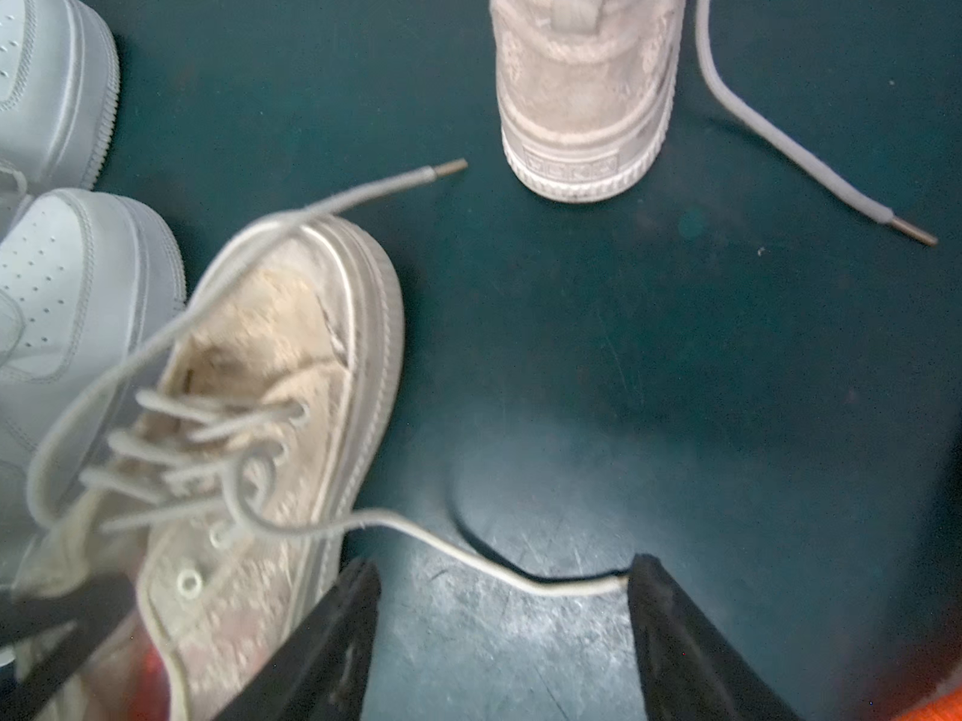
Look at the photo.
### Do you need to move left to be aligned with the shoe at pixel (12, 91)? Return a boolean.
true

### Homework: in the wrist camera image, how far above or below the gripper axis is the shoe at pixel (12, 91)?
up 11.3cm

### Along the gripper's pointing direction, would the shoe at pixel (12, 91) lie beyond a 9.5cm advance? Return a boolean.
true

